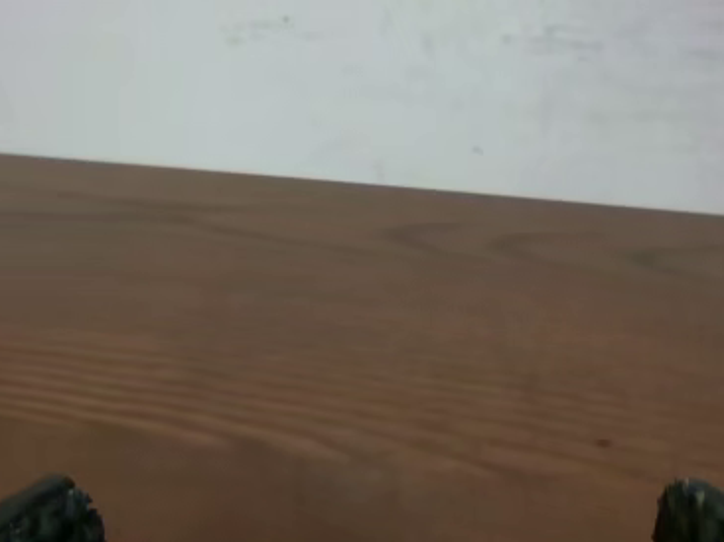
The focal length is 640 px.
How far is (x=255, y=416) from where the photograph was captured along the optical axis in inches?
13.28

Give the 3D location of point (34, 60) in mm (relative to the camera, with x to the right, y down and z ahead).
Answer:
(-298, -192, 593)

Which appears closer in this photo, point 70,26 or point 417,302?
point 417,302

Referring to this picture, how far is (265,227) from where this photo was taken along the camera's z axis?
52.7cm

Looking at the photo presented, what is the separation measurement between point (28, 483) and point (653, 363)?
1.138 feet

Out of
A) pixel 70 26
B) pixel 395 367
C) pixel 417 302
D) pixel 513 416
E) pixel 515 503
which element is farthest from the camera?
pixel 70 26

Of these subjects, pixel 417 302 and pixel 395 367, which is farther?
pixel 417 302

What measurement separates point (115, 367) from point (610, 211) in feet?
1.419

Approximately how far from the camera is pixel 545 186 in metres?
0.601

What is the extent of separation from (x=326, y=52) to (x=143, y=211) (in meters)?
0.209

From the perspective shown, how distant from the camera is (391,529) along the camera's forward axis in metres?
0.279

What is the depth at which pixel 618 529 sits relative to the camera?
28.1 centimetres

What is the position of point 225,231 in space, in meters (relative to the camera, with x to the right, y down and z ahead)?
(-0.109, -0.031, 0.519)

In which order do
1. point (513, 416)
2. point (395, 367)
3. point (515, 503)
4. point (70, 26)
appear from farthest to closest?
point (70, 26) → point (395, 367) → point (513, 416) → point (515, 503)

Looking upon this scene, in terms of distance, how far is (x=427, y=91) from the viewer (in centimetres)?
56.9

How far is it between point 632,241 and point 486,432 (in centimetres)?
27.3

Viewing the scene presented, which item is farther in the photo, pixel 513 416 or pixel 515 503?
pixel 513 416

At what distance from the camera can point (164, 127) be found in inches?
24.12

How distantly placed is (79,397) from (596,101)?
1.536 ft

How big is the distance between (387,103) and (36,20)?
318 mm

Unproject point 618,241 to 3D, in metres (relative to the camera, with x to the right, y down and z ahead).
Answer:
(0.212, -0.024, 0.524)

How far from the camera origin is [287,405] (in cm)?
34.6

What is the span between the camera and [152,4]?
0.557 m
